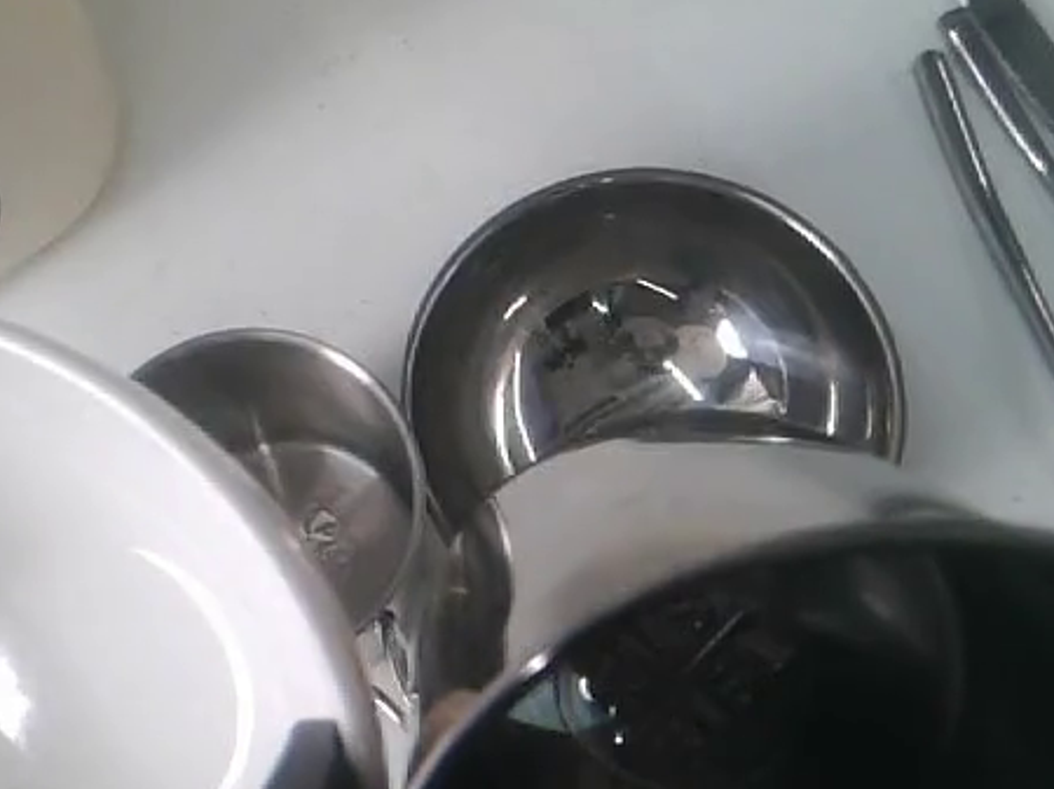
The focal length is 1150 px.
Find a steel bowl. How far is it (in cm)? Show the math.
Pixel: (642, 303)
Edge pixels: (408, 369), (871, 297)
Size in pixels = sqrt((871 - 408)^2 + (369 - 297)^2) = 469 px
True size: about 11.3 cm
Distance from the camera = focal length * true size / size in pixels = 1150 * 11.3 / 469 = 27.7 cm
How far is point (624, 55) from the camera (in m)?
0.385
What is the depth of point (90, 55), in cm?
32.8
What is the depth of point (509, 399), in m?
0.307
